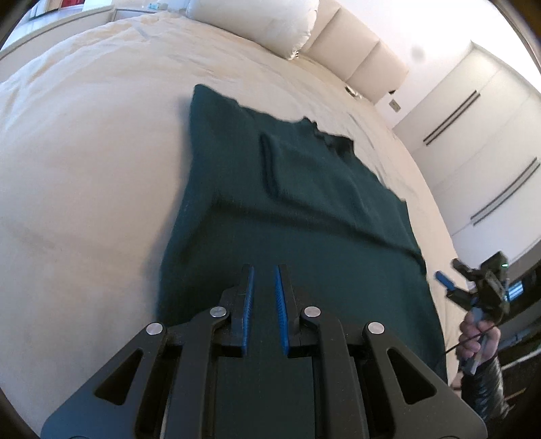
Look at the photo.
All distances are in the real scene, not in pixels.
The segment joining point (x=258, y=292) and point (x=410, y=339) has a length of 0.29 metres.
The segment joining point (x=91, y=243) and point (x=260, y=366) has a length of 0.15 metres.
The segment joining point (x=127, y=262) and point (x=191, y=216) has a length of 0.06 metres.
Measured from the camera, point (x=410, y=339) is 0.24 metres away.
The camera is separated from point (x=91, y=243) by 0.11 metres.
Point (x=127, y=262) appears at a camera distance of 0.12 metres.
Along the camera's viewing axis, point (x=257, y=189) is 0.21 metres out.
The camera is separated from point (x=260, y=366) by 0.12 metres.
